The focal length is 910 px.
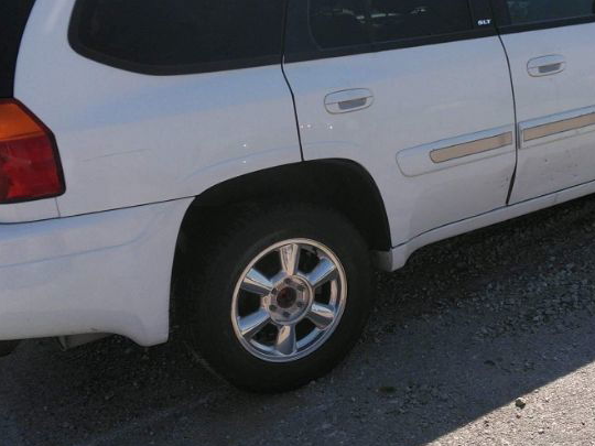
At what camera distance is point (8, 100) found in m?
3.10

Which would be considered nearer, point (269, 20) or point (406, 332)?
point (269, 20)

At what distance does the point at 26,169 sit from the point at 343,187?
4.17ft

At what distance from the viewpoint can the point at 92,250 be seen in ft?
10.5

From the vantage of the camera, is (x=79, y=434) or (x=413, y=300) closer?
(x=79, y=434)

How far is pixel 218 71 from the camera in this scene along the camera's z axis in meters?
3.37

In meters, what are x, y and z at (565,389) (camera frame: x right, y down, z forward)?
(1.06, 0.66, 3.51)

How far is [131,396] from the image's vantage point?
12.7 feet

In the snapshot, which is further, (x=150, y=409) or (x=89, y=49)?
(x=150, y=409)

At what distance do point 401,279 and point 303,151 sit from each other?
4.72 feet

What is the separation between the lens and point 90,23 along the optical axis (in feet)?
10.5

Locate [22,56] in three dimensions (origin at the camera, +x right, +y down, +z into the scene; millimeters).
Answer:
(-917, -559, 3119)

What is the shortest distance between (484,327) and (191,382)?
132 centimetres

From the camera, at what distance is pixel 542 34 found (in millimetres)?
4063

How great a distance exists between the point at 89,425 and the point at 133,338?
52 cm

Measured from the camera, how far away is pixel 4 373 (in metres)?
4.19

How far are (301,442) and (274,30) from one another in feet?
5.14

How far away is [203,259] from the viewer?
3.42m

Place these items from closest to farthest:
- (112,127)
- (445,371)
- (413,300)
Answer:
(112,127) < (445,371) < (413,300)

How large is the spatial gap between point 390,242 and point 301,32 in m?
0.97

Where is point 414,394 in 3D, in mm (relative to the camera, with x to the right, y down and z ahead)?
(471, 688, 3617)

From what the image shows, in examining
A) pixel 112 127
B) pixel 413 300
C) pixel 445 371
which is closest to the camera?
pixel 112 127

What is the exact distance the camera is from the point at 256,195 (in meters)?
3.55
